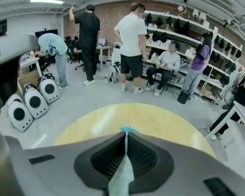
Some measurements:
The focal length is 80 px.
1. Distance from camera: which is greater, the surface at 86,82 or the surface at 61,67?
That would be the surface at 86,82.
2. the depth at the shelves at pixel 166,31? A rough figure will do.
Approximately 1.4 meters.
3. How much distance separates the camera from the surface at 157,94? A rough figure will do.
Approximately 1.8 meters.
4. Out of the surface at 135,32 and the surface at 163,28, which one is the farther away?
The surface at 163,28.
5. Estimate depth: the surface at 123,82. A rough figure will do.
1.8 meters, roughly.
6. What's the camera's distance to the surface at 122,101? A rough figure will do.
1.6 meters or so.
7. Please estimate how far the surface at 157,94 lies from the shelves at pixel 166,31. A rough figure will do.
It comes to 1.6 meters.
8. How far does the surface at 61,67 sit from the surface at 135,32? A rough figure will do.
~1.6 meters
